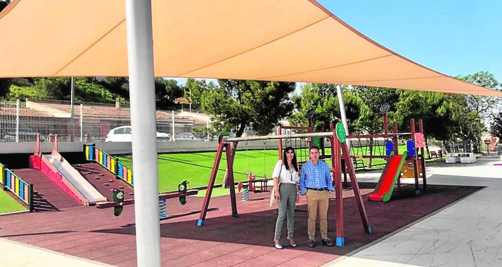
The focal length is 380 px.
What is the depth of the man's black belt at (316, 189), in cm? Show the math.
Opposite edges: (307, 189), (328, 190)
Physical size ≈ 33.1 cm
Apparent size = √((328 − 307)² + (190 − 189)²) = 21 px
Distance = focal length × physical size / apparent size = 380 × 33.1 / 21 = 599.0 cm
